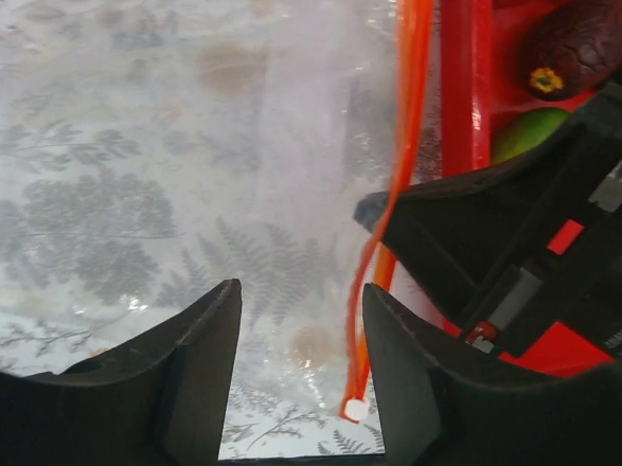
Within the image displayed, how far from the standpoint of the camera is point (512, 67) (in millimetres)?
339

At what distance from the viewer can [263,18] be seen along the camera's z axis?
30.1cm

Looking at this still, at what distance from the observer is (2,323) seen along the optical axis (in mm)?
312

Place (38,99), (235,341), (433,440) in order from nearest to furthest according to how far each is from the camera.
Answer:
(433,440)
(235,341)
(38,99)

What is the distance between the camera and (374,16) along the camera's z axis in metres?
0.315

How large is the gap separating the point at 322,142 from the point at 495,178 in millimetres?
192

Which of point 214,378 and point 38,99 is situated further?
point 38,99

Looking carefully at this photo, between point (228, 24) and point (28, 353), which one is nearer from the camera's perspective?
point (228, 24)

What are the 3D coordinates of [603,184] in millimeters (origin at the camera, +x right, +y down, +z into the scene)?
(78, -13, 110)

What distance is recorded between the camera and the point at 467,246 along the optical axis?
0.571ft

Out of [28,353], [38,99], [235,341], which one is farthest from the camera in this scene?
[28,353]

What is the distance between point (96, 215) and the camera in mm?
308

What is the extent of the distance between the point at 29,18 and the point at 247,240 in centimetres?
21.2

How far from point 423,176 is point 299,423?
24.8 cm

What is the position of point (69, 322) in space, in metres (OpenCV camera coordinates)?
(-0.191, 0.071, 0.321)

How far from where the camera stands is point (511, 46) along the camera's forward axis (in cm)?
33.5

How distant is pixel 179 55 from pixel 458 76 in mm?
198

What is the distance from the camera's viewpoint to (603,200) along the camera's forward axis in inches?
4.41

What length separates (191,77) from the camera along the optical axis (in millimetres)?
300

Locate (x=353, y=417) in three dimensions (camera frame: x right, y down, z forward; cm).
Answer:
(4.0, 17.4, 38.8)

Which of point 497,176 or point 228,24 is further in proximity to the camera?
point 228,24

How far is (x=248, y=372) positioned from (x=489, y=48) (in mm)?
304
